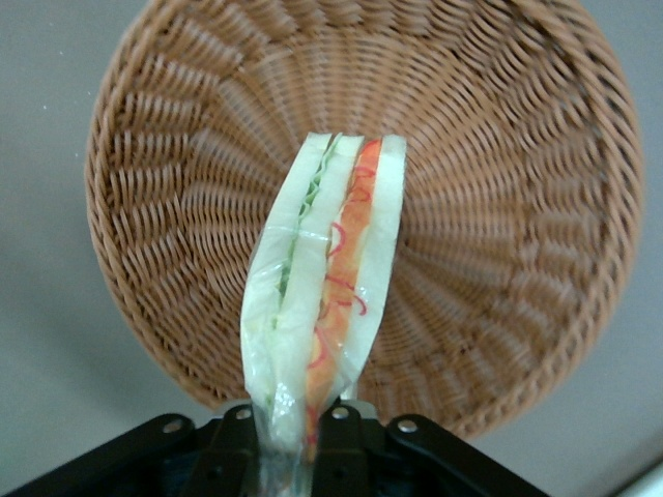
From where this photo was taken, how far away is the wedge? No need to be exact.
Approximately 14 centimeters.
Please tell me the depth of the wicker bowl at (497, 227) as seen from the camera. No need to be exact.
Approximately 24 centimeters.
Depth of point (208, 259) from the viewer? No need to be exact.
Approximately 27 centimeters.
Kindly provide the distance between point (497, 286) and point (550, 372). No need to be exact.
Approximately 6 centimeters.
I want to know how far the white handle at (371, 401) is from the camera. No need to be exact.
White handle not visible.
